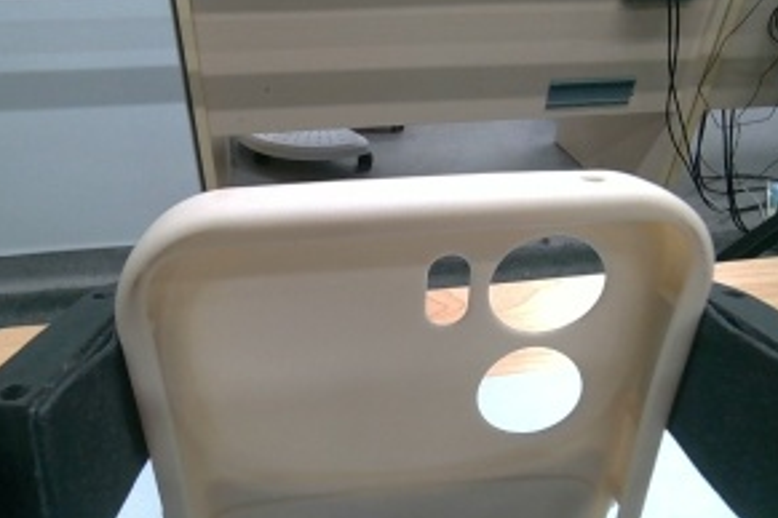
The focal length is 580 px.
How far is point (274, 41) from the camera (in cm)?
119.3
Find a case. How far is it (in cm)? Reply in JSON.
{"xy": [346, 481], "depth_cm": 9.2}
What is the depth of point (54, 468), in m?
0.064
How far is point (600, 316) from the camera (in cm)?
8.4
